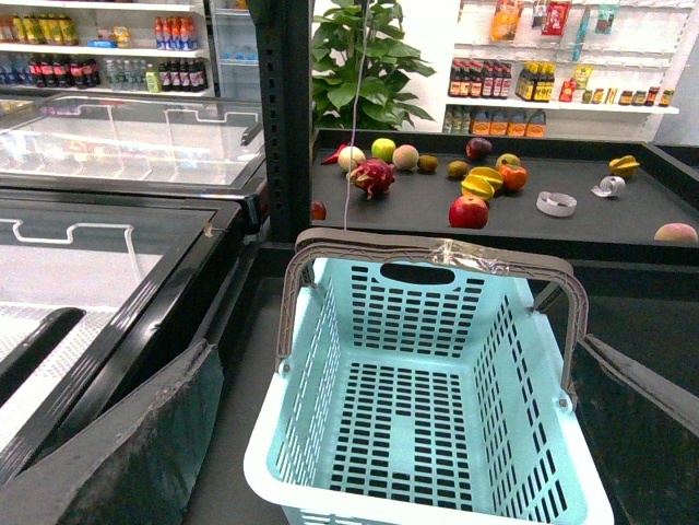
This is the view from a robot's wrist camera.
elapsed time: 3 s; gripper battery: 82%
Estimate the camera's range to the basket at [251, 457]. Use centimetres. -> 36.0
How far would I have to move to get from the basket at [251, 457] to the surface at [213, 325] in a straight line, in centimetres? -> 36.5
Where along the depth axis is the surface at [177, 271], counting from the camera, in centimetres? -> 65.4
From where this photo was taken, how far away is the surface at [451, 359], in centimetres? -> 70.8
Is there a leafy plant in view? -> Yes, there is.
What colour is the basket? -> The basket is pale mint green.
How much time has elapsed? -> 3 s
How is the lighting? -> The scene is brightly and evenly lit.
